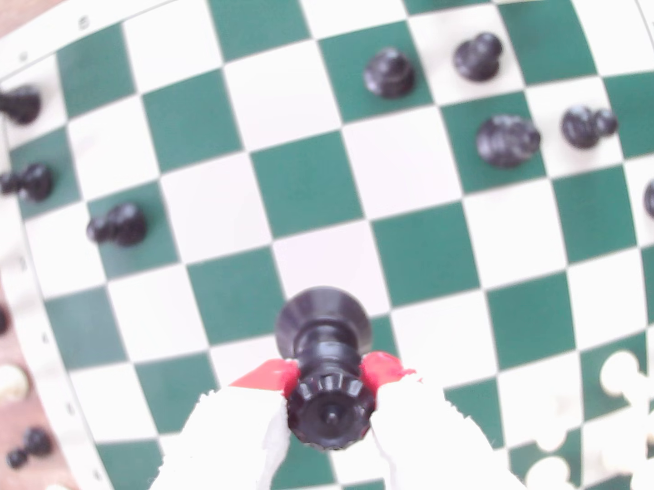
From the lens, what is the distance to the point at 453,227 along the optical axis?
0.686 feet

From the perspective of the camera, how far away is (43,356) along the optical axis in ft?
0.753

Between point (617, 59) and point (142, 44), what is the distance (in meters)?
0.200

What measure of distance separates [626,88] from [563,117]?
38 mm

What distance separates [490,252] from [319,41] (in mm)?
105

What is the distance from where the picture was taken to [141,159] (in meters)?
0.214

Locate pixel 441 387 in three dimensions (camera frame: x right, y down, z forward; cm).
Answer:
(4.7, 5.7, 21.7)

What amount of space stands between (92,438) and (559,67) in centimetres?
26.6

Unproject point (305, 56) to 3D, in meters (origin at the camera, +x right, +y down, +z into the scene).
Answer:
(-0.008, -0.072, 0.204)

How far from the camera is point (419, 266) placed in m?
0.212

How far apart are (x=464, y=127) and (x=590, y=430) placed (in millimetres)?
145

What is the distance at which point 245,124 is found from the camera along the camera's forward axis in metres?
0.209

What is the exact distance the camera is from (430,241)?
0.690 ft

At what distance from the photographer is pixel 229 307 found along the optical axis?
0.720 ft

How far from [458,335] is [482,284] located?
0.022m

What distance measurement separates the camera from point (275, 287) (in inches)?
8.55

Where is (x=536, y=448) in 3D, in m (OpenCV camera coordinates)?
(0.093, 0.089, 0.217)

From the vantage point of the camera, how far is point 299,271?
21.6 centimetres
